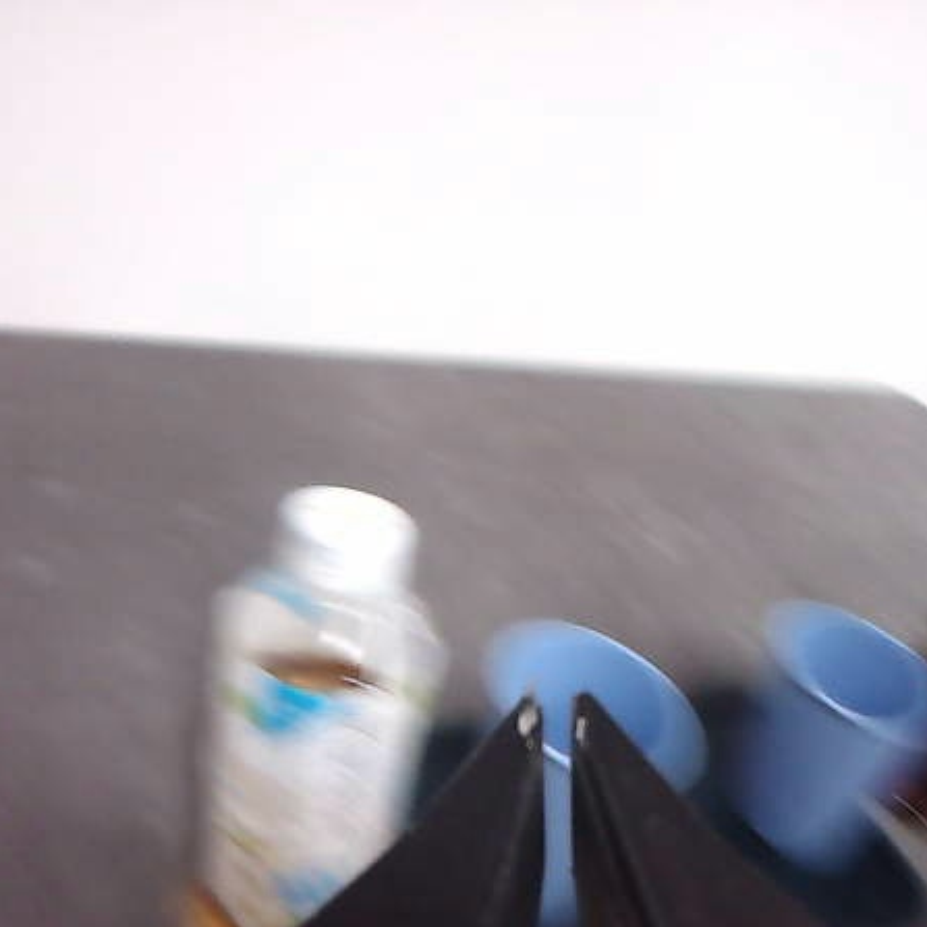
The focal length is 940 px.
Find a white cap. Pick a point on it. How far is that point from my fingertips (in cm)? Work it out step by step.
Where the fingertips would meet: pixel (566, 725), depth ~ 12.3 cm
White cap: pixel (343, 540), depth ~ 27.8 cm
Forward = object depth - fingertip depth = 27.8 - 12.3 = 15.5 cm
Right of the fingertips ~ -6.5 cm
Down from the fingertips ~ -1.7 cm
Distance = sqrt(forward**2 + right**2 + down**2) = sqrt(15.5**2 + (-6.5)**2 + (-1.7)**2) = 16.9 cm
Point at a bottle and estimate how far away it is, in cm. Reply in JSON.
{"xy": [328, 662], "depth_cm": 28.4}
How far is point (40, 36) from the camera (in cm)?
59.8
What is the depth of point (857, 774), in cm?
46.2
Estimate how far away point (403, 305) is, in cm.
83.1
